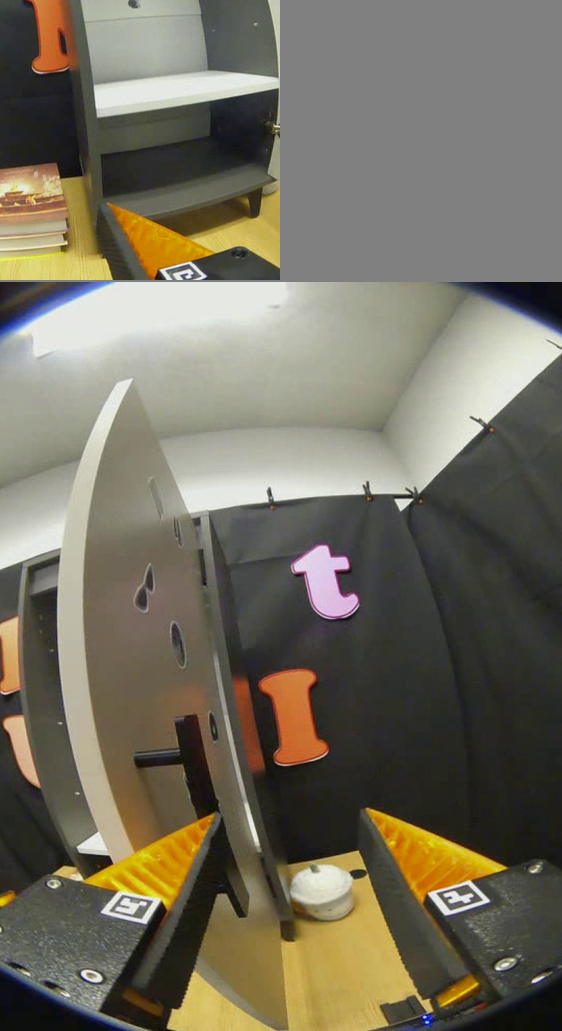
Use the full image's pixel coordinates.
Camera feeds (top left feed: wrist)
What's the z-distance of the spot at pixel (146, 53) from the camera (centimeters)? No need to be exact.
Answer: The depth is 62 cm.
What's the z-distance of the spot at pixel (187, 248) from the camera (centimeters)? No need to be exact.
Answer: It's 11 cm away.
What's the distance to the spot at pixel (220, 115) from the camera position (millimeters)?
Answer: Depth: 674 mm.
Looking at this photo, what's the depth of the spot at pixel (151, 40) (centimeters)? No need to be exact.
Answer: 62 cm.
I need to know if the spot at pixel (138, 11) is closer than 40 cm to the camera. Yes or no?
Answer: No
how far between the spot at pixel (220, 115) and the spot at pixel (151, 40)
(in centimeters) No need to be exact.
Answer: 28 cm
